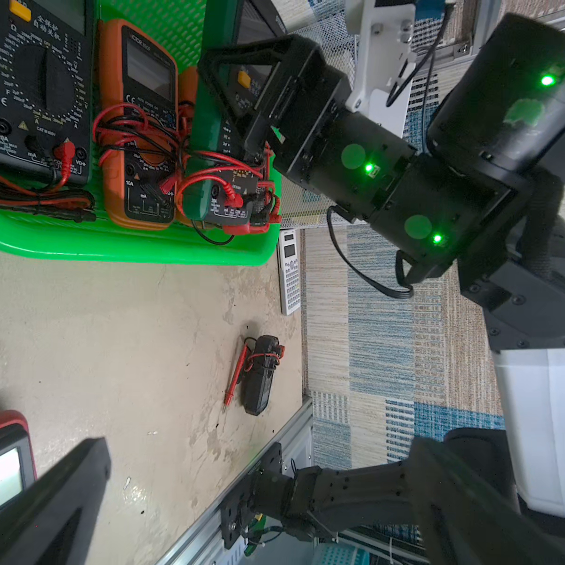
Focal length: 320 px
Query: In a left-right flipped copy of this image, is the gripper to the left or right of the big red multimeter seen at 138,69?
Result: left
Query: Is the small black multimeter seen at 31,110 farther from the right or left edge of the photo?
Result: right
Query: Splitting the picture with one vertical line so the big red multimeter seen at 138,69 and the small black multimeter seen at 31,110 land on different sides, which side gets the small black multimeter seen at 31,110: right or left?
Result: left
